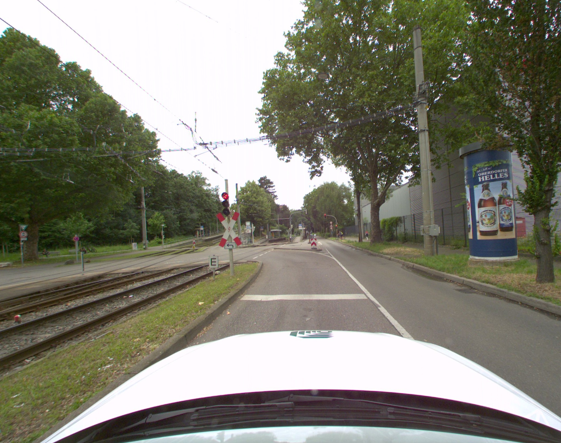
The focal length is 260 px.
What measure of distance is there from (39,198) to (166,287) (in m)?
23.6

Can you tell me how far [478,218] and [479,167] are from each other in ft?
5.55

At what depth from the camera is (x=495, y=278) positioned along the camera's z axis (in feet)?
19.9

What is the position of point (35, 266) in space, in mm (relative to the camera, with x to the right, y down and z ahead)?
(-22482, 4187, 26551)

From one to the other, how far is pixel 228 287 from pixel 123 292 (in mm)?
3952

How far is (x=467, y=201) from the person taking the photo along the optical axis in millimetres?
8552

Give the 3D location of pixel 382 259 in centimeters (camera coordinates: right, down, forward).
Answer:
(599, 218, 1442)

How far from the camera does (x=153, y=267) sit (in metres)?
16.5

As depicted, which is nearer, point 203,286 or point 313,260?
point 203,286

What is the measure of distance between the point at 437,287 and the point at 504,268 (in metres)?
2.55

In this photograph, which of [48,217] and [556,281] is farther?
[48,217]

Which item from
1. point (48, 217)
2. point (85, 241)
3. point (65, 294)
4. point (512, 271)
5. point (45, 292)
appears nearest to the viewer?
point (512, 271)

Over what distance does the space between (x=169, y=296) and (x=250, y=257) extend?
10952mm

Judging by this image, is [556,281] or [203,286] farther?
[203,286]

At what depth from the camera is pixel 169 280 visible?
36.7 feet

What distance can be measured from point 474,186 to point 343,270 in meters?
5.56

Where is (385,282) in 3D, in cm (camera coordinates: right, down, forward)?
(323, 184, 752)

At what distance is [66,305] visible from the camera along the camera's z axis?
7.76 metres

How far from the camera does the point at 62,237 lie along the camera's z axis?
50701 mm

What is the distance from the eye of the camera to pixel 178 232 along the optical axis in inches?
2745

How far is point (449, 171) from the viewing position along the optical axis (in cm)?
2072

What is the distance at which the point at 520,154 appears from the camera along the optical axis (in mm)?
5457

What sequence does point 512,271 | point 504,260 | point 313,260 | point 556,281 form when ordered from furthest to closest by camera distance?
point 313,260 → point 504,260 → point 512,271 → point 556,281
